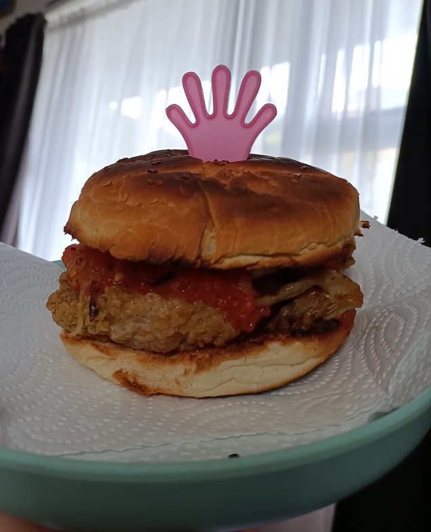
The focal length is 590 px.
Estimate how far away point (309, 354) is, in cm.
21.5
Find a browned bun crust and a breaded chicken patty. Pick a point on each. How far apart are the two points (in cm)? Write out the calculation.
Browned bun crust: at (215, 210), depth ≈ 19.9 cm
Breaded chicken patty: at (140, 319), depth ≈ 21.0 cm
Gap across the image ≈ 4.6 cm
Depth gap = 21.0 − 19.9 = 1.1 cm
Total distance = √(gap across the image² + depth gap²) = √(4.6² + 1.1²) = 4.7 cm
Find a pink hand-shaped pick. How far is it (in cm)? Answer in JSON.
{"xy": [219, 123], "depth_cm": 23.4}
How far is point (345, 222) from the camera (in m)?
0.216
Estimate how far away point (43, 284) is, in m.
0.282
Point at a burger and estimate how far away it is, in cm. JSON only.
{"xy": [207, 272], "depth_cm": 20.9}
